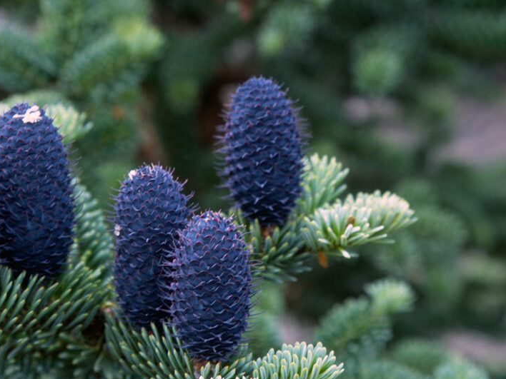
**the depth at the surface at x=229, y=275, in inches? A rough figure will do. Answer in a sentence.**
In this image, the depth of the surface at x=229, y=275 is roughly 16 in.

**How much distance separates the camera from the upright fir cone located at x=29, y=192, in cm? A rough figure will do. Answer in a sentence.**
The camera is separated from the upright fir cone located at x=29, y=192 by 43 cm.

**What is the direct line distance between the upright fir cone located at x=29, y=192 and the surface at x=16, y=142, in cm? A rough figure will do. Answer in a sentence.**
As the crow flies, the upright fir cone located at x=29, y=192 to the surface at x=16, y=142 is 2 cm.

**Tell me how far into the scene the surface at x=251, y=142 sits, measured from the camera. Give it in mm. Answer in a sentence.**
The distance from the camera to the surface at x=251, y=142 is 451 mm.

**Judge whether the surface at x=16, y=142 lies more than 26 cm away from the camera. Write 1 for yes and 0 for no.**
1

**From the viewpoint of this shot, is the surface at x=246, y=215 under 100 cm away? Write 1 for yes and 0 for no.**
1

